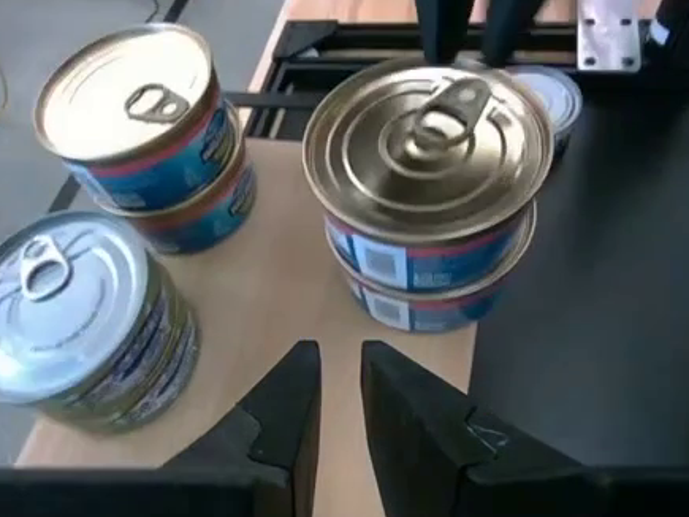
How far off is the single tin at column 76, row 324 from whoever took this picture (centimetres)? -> approximately 18.9 cm
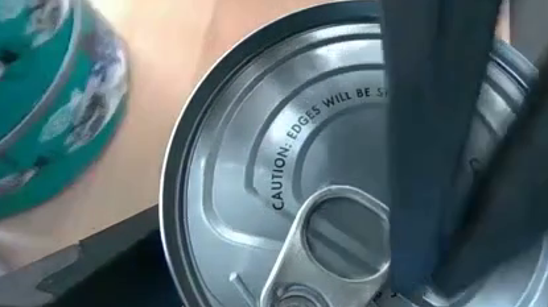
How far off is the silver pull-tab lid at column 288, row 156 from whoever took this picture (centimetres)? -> approximately 8.7 cm
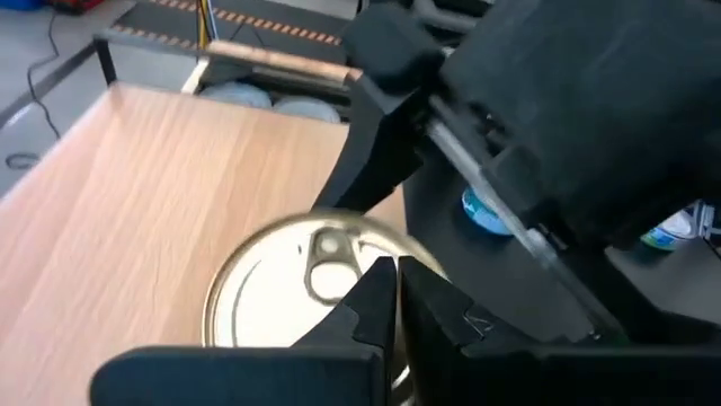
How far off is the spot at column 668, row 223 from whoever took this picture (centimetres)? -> approximately 49.4 cm
